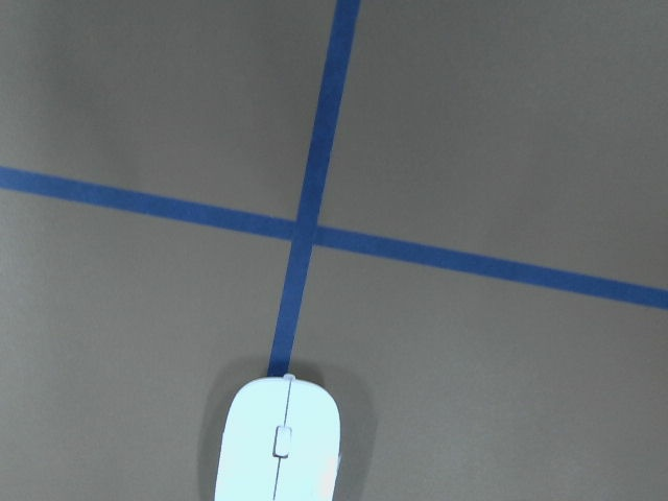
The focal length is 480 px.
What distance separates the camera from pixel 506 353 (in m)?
0.246

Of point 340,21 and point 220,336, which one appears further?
point 220,336

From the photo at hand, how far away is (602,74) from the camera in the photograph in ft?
0.711

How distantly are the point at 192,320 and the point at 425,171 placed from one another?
0.132 meters

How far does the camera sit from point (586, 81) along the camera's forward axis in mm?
217

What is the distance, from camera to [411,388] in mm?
249

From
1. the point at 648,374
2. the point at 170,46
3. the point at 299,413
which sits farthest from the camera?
the point at 648,374

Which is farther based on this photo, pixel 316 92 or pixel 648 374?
pixel 648 374

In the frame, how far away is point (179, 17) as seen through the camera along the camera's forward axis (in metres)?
0.204

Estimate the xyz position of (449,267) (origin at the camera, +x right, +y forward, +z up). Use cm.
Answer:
(5.6, 23.5, -0.7)

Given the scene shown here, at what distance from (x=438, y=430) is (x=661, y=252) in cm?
14.3

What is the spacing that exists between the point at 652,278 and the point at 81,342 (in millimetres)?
284

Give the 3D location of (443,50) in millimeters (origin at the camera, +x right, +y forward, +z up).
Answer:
(48, 212, 88)

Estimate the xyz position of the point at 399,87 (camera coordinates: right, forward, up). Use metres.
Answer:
(0.029, 0.215, 0.073)

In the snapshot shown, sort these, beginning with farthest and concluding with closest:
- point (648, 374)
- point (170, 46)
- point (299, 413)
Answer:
point (648, 374), point (299, 413), point (170, 46)

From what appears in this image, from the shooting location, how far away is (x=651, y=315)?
24.5 cm

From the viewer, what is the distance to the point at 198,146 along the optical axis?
0.713 ft

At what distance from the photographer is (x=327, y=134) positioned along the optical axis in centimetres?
21.8

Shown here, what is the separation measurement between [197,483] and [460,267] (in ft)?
0.584

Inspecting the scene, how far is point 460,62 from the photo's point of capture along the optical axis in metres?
0.213

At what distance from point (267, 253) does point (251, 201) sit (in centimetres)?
2.5

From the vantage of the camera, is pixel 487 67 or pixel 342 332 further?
pixel 342 332

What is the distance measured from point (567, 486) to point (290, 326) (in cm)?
17.7
